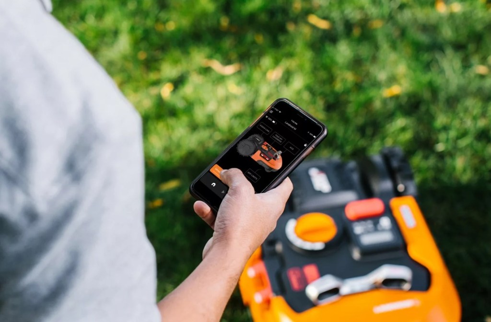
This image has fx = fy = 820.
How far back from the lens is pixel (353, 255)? 96.2 centimetres
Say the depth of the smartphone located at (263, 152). 89.3 centimetres
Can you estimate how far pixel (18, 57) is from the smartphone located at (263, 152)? 37.8 centimetres
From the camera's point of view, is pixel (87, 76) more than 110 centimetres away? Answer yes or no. no
